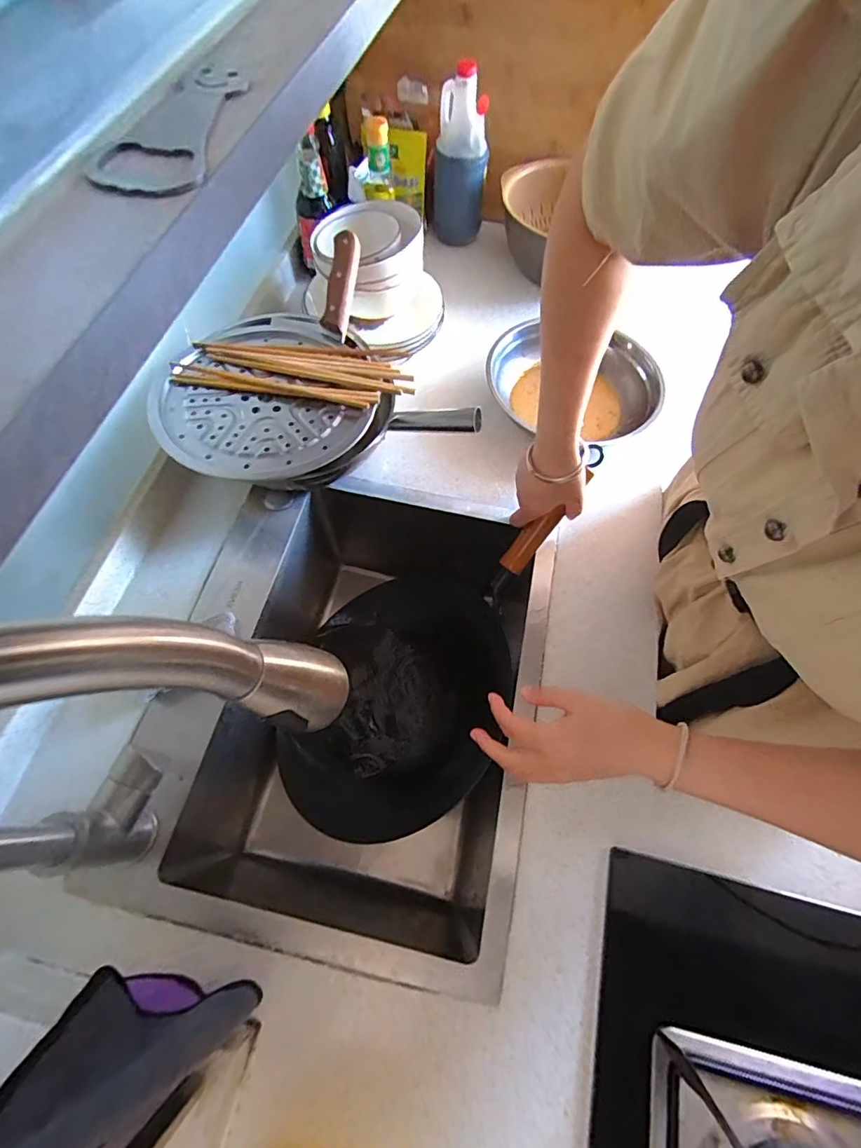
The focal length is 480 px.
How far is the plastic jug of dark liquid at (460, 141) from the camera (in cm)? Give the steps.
Edges: (465, 58), (458, 247)
Actual size: about 29.6 cm
Apparent size = sqrt((465 - 458)^2 + (247 - 58)^2) = 189 px
Depth = focal length * actual size / apparent size = 480 * 29.6 / 189 = 75.2 cm
